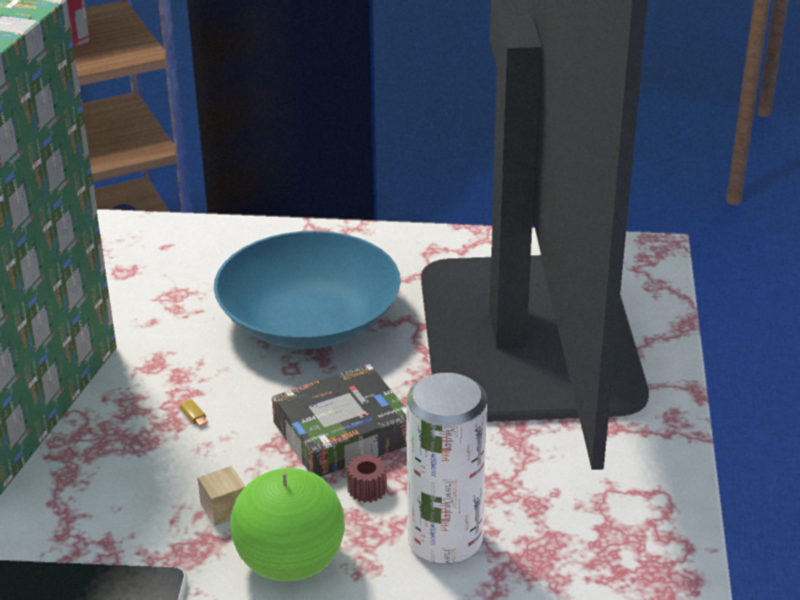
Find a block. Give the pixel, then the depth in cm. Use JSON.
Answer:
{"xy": [219, 493], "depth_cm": 107.5}

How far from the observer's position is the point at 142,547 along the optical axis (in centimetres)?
106.9

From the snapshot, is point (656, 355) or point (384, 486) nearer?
point (384, 486)

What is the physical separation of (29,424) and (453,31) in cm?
259.9

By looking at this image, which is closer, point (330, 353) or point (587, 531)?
point (587, 531)

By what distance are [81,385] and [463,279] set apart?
34.1 cm

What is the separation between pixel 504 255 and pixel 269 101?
1413 millimetres

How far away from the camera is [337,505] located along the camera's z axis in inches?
40.33

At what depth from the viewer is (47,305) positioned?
3.711 feet

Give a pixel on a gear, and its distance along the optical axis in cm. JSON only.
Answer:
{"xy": [367, 478], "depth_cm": 109.4}

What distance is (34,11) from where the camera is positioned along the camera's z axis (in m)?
1.062

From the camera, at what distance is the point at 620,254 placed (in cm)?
85.1

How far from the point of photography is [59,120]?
110.0 cm

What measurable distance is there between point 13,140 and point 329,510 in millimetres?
335

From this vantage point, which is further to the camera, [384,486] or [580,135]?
[384,486]

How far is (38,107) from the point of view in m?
1.068

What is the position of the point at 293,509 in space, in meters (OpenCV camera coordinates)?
(-0.071, 0.139, 1.001)

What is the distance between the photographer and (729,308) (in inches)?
105.09

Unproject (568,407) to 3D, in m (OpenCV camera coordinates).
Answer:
(0.131, 0.084, 1.176)
